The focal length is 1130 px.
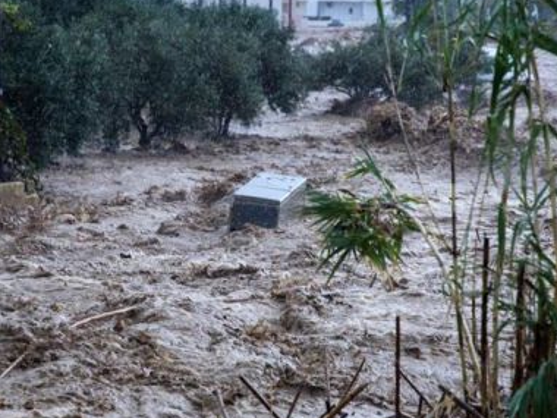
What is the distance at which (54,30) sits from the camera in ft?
41.8

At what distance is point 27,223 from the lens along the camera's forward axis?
1052cm

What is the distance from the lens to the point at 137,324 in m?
6.97

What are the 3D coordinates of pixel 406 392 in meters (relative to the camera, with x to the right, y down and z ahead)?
(0.69, 0.98, 6.07)

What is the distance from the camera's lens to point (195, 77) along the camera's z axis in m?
16.9

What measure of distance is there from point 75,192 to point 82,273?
4.29m

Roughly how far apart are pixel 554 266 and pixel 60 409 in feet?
9.97

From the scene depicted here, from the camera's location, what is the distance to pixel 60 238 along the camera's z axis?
10056mm

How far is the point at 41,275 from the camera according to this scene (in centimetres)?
836

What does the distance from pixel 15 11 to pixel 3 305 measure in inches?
220

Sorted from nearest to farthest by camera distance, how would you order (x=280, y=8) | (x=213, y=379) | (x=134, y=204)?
1. (x=213, y=379)
2. (x=134, y=204)
3. (x=280, y=8)

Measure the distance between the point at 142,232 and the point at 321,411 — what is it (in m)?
5.42

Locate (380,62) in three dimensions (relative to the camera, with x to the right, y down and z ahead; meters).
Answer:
(2.09, -3.01, 23.26)

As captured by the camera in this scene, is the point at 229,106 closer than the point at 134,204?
No

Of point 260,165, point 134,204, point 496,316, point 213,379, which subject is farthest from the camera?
point 260,165

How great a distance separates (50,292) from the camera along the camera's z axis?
7.82m

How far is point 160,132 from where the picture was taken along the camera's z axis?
17173 mm

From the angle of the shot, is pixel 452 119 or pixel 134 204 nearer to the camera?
pixel 452 119

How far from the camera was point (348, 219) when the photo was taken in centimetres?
380

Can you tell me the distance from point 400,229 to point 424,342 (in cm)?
328

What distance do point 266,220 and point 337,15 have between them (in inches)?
2698

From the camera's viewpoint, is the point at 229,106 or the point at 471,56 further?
the point at 229,106

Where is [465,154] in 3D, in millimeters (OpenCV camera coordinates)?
(2776, -805, 16860)
